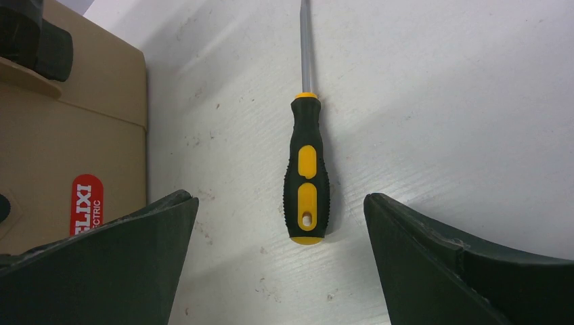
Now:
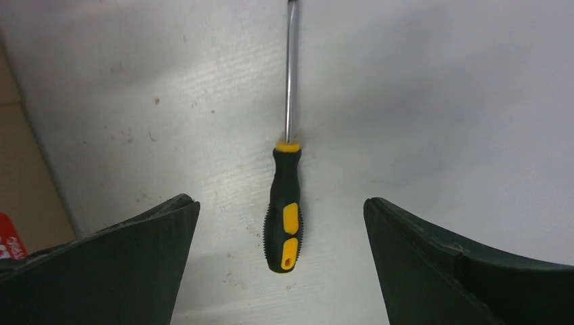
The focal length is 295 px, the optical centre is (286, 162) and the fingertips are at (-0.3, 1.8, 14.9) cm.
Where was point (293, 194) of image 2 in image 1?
[310, 138]
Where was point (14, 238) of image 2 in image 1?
[99, 202]
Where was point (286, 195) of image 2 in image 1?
[302, 138]
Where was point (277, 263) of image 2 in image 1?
[296, 225]
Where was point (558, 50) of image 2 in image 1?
out of view
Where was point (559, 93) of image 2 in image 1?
out of view
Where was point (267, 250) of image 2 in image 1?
[285, 211]
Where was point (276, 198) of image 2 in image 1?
[293, 144]
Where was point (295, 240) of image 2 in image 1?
[313, 187]
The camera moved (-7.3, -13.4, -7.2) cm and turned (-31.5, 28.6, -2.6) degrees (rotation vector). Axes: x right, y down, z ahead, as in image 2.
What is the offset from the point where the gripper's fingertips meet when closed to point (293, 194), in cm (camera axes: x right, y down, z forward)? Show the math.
Match in image 1: (310, 138)
Lens distortion: small
With the camera's turn undone = (310, 138) rotated by (31.5, -28.6, 2.6) degrees = (143, -74)
Parallax in y = -74 − 194 = -268 px
Pixels from centre = -74 − 162 = -236 px
Depth = (focal length × move down − pixels from centre × move ahead) ÷ parallax = (295 × (-13.4) − (-236) × (-7.2)) ÷ (-268) = (-3953 − 1699.2) ÷ (-268) = -5652.2 ÷ (-268) = 21.1 cm
Right of the camera = (x − centre x) × depth ÷ focal length = (293 − 286) × 21.1 ÷ 295 = 0.5 cm
Down from the camera = (y − centre y) × depth ÷ focal length = (194 − 162) × 21.1 ÷ 295 = 2.3 cm
From the fingertips = (right, down, depth) − fingertips = (0.5, 2.3, 21.1) − (-0.3, 1.8, 14.9) = (0.8, 0.5, 6.2) cm
Would the fingertips close on that exact spot? no
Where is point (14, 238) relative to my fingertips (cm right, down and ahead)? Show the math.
Match in image 1: (99, 202)
Lens distortion: small
With the camera's turn undone = (99, 202) rotated by (31.5, -28.6, 2.6) degrees = (-309, -35)
Parallax in x = -309 − 14 = -323 px
Pixels from centre = -309 − 286 = -595 px
Depth = (focal length × move right − pixels from centre × move ahead) ÷ parallax = (295 × (-7.3) − (-595) × (-7.2)) ÷ (-323) = (-2153.5 − 4284) ÷ (-323) = -6437.5 ÷ (-323) = 19.9 cm
Right of the camera ≈ -18.8 cm
Down from the camera ≈ 5.3 cm
From the fingertips = (right, down, depth) − fingertips = (-18.8, 5.3, 19.9) − (-0.3, 1.8, 14.9) = (-18.5, 3.5, 5.0) cm
Would the fingertips close on that exact spot? no
